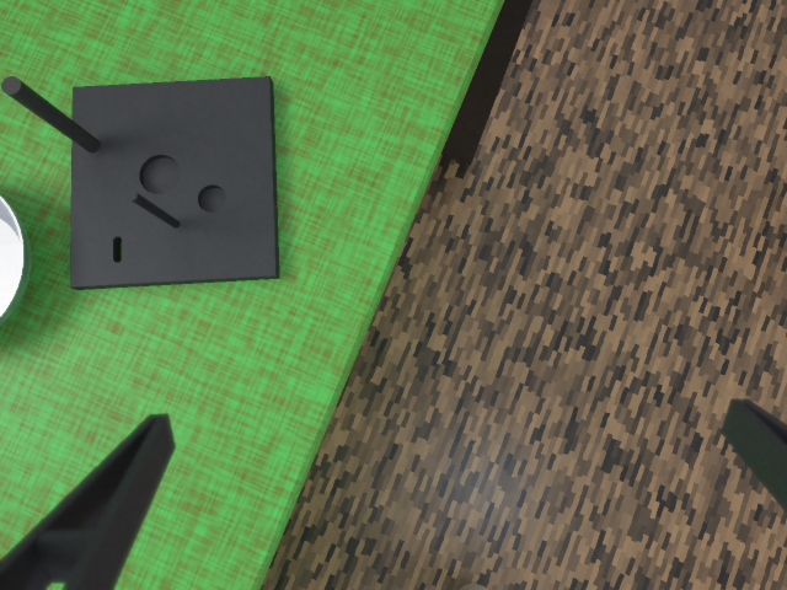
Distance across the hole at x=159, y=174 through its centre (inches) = 0.9
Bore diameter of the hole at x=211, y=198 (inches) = 0.6
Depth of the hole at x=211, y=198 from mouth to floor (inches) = 0.2
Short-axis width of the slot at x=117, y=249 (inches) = 0.2
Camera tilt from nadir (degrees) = 7
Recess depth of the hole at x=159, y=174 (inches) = 0.2
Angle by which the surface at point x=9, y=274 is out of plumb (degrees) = 90
